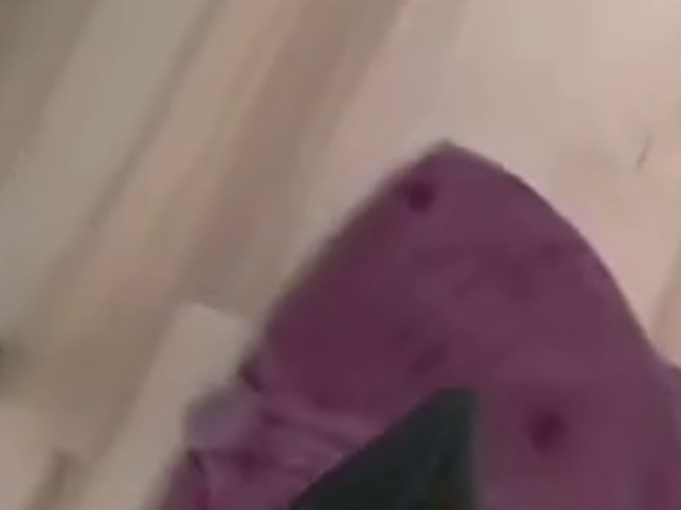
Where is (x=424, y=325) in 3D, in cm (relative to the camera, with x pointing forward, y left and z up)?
(22.2, -2.0, -1.6)

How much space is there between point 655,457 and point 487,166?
8.4cm

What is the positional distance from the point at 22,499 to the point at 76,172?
9.3 centimetres

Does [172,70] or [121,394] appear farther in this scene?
[172,70]

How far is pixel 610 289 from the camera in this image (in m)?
0.228

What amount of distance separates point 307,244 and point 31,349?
80 mm

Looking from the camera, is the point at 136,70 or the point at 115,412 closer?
the point at 115,412

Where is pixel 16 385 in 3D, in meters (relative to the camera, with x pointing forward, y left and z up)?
(0.290, 0.086, -0.036)

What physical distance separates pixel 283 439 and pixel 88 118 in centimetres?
14.1

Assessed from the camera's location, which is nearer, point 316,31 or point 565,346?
point 565,346

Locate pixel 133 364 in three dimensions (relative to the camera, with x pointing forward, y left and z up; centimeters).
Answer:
(29.2, 5.6, -3.1)

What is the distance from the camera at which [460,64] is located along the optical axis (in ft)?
1.035

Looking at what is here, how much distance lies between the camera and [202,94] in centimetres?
31.2

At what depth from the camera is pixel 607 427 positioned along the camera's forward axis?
21.0 centimetres

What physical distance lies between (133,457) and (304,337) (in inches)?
3.41

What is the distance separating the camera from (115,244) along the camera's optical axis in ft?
0.985

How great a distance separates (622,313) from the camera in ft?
0.739

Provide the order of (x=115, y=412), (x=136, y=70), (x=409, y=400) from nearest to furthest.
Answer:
1. (x=409, y=400)
2. (x=115, y=412)
3. (x=136, y=70)

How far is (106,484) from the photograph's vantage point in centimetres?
28.3

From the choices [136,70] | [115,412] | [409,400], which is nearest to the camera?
[409,400]

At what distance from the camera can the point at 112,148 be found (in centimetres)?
30.7

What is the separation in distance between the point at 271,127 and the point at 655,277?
0.128m

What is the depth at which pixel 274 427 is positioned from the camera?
8.33 inches
